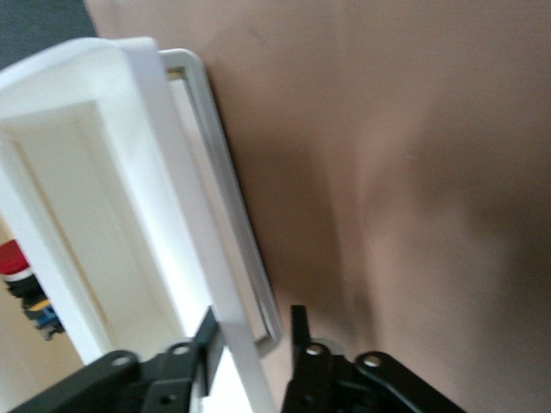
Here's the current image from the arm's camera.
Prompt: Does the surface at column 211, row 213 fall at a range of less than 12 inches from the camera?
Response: yep

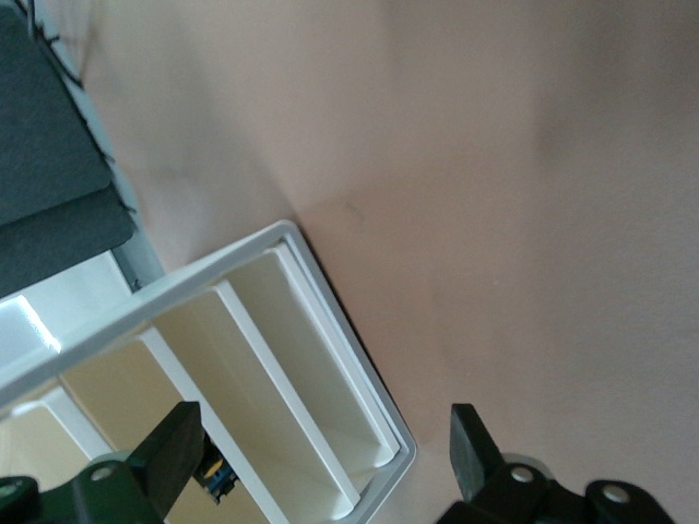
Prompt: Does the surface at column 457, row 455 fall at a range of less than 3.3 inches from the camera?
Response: nope

